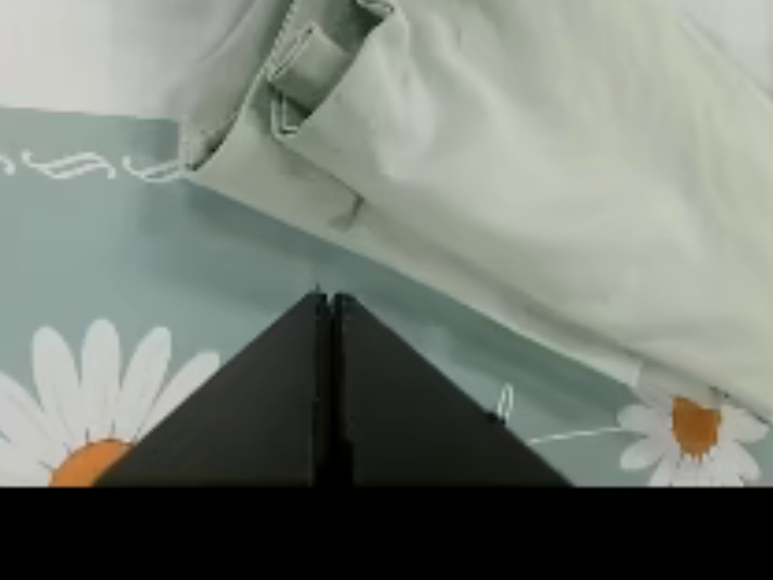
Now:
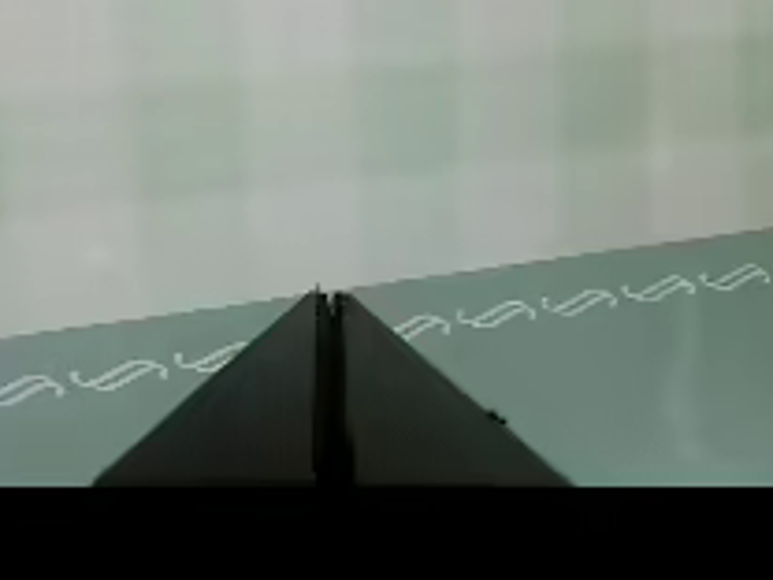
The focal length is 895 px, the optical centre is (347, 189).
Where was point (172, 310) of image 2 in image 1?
[125, 107]
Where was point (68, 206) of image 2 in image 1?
out of view
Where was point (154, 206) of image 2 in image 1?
[122, 5]
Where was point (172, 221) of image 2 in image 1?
[137, 23]
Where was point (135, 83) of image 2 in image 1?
out of view
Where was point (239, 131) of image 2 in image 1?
out of view
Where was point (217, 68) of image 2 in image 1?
out of view
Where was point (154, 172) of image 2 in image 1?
out of view
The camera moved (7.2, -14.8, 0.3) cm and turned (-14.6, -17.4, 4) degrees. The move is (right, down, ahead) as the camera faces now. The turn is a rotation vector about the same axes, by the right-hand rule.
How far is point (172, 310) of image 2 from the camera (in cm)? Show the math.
Match in image 1: (125, 107)
Lens distortion: small
With the camera's turn undone = (125, 107) rotated by (14.6, 17.4, -4) degrees = (384, -122)
Parallax in y = -122 - 310 = -432 px
Pixels from centre = -122 - 189 = -311 px
Depth = (focal length · move down - pixels from centre · move ahead) / parallax = (895 · (-14.8) - (-311) · 0.3) / (-432) = (-13246 - (-93.3)) / (-432) = -13152.7 / (-432) = 30.4 cm
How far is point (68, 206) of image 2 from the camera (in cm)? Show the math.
Match in image 1: out of view, so can't triangulate
Depth ≈ 29.0 cm
